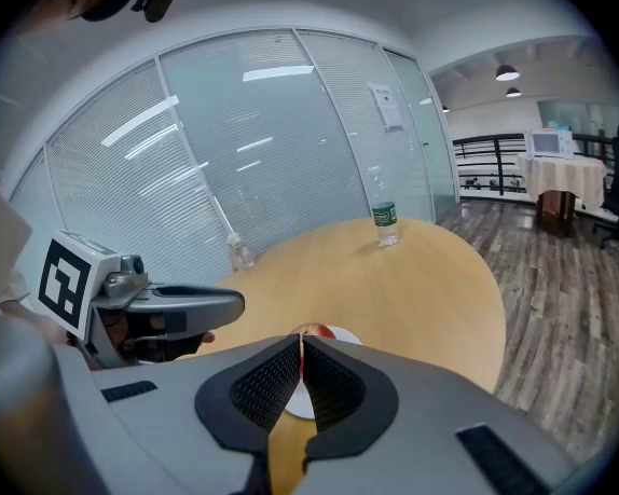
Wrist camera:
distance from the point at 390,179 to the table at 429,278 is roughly 1395 mm
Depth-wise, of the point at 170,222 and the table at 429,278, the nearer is the table at 429,278.
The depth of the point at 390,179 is 1385 mm.
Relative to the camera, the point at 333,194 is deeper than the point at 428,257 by 824 mm.
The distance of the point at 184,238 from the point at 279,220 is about 600 mm.
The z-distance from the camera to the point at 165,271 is 791 mm.
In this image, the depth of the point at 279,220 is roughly 1045 mm.
